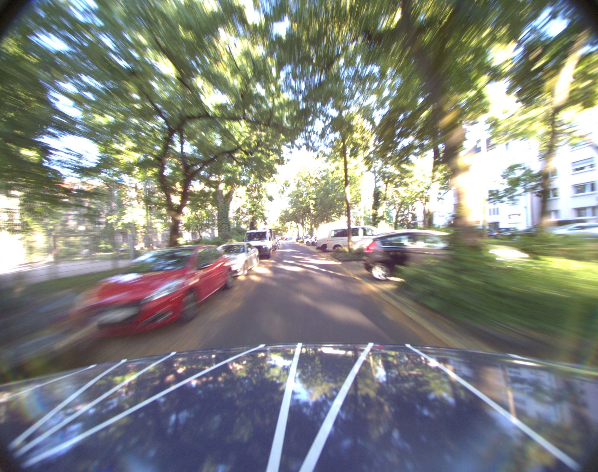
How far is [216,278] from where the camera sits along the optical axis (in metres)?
5.56

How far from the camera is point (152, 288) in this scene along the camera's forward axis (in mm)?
3700

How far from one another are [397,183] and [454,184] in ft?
54.9

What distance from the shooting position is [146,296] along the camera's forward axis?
354 cm

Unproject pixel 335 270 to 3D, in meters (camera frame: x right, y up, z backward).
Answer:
(1.61, -1.46, -9.60)

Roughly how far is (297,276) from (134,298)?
5.73m

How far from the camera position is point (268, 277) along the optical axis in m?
8.76

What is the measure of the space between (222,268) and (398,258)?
5.09 m

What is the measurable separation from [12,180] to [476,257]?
9.86 meters

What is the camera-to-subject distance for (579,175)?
80.1 ft

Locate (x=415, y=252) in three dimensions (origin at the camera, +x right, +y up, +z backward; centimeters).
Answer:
(324, -40, -587)

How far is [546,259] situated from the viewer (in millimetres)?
6155

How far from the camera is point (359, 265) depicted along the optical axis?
34.4 ft

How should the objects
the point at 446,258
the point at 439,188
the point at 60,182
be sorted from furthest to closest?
the point at 60,182
the point at 446,258
the point at 439,188

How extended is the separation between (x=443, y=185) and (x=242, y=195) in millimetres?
32801

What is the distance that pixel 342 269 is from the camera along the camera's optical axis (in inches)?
383

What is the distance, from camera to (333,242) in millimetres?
15198

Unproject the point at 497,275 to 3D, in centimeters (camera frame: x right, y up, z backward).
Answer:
(346, -65, -368)

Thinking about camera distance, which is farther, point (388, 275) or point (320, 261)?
point (320, 261)

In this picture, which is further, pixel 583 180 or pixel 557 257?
pixel 583 180

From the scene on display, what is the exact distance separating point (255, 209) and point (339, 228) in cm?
2147

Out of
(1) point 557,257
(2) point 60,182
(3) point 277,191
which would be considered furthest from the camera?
(3) point 277,191

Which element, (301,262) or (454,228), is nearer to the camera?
(454,228)
